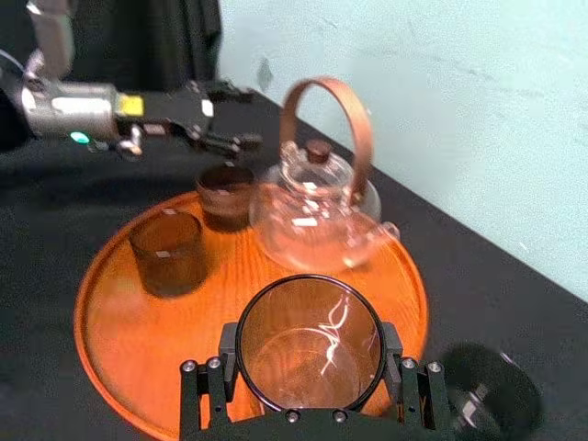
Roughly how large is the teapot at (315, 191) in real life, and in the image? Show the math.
Physical size ≈ 18.4 cm
Edges: (289, 93), (336, 270)
Size in the image = √((336 − 289)² + (270 − 93)²) = 183 px
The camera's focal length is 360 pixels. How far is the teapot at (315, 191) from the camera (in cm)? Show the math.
Distance from the camera = focal length × physical size / size in the image = 360 × 18.4 / 183 = 36.2 cm
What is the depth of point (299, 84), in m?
0.347
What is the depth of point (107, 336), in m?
0.310
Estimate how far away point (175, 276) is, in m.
0.333
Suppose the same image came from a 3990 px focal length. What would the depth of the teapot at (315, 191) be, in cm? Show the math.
Distance from the camera = focal length × physical size / size in the image = 3990 × 18.4 / 183 = 401.2 cm
